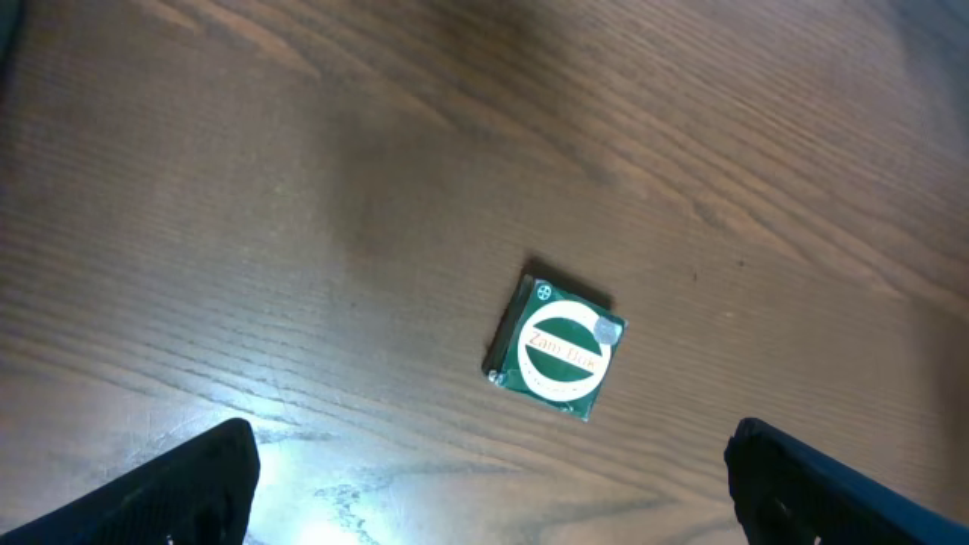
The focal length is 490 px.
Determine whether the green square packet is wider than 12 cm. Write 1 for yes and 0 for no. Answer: 0
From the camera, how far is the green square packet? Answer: About 26.9 cm.
